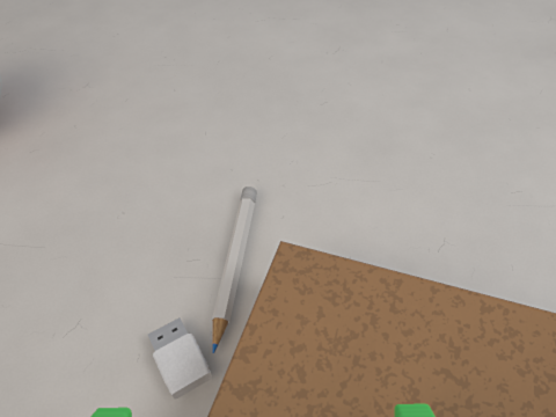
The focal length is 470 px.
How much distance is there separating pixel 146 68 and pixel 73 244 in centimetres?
14.2

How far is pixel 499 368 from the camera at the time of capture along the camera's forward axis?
14.6 centimetres

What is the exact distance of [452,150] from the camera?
263 millimetres

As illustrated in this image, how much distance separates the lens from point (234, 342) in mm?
197

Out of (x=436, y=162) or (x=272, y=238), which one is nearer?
(x=272, y=238)

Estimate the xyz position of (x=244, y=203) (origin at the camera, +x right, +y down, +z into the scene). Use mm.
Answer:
(-16, -3, 234)

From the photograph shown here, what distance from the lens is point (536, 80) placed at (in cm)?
30.1

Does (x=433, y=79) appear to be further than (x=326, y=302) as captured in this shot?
Yes

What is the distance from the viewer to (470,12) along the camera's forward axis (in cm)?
35.6

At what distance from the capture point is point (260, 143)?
0.27 metres

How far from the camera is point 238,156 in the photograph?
0.27 meters

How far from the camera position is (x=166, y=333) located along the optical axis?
19.4cm

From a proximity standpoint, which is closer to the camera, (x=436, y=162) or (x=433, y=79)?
(x=436, y=162)

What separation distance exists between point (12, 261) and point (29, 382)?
0.06m

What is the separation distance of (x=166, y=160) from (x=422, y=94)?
163 mm

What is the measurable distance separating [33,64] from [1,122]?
0.06 metres

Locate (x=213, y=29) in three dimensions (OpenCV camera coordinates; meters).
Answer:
(-0.047, -0.131, 0.348)
